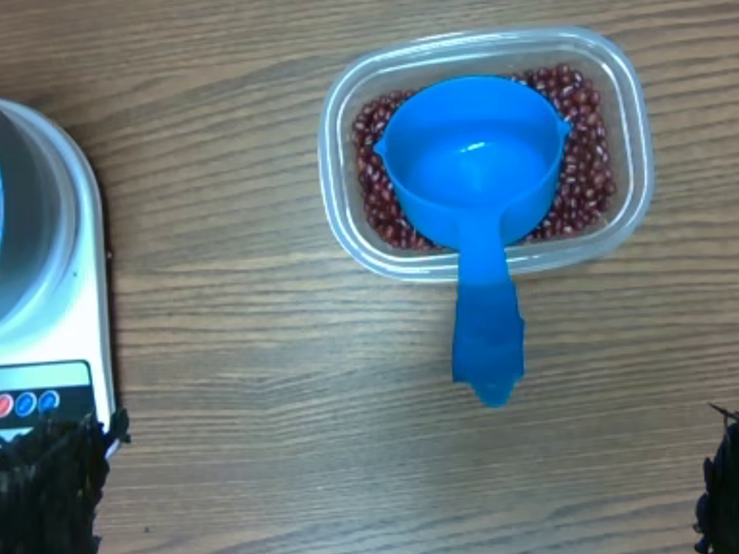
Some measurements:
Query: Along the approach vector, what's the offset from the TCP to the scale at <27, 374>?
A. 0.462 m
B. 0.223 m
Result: B.
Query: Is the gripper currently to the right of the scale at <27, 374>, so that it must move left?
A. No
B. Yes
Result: B.
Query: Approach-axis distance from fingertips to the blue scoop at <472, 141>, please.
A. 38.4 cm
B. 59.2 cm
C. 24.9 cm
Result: C.
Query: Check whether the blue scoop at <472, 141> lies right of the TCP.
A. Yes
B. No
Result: A.
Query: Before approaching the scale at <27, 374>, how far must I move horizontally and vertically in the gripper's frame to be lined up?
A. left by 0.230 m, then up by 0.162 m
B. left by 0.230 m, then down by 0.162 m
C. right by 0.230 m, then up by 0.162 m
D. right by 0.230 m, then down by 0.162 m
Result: B.
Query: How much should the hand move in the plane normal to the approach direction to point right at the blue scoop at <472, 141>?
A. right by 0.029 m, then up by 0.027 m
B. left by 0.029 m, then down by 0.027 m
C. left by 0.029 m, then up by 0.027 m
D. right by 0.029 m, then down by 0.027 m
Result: D.
